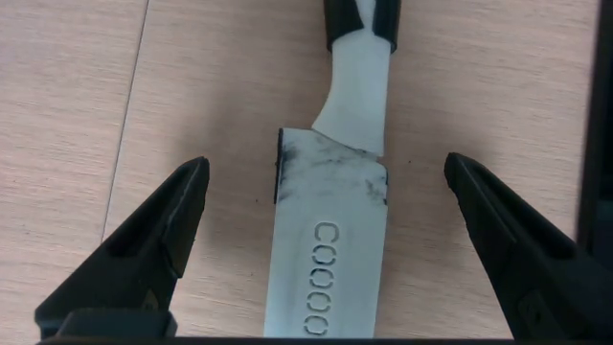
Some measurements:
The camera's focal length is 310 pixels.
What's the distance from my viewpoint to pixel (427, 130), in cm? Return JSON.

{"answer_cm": 14.9}

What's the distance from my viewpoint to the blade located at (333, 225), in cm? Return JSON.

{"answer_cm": 12.5}

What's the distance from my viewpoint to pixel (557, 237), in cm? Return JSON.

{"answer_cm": 8.1}

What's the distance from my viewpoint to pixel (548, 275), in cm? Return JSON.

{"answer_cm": 7.2}

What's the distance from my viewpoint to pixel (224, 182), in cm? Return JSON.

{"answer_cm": 14.9}

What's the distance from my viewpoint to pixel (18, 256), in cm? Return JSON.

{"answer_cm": 14.9}

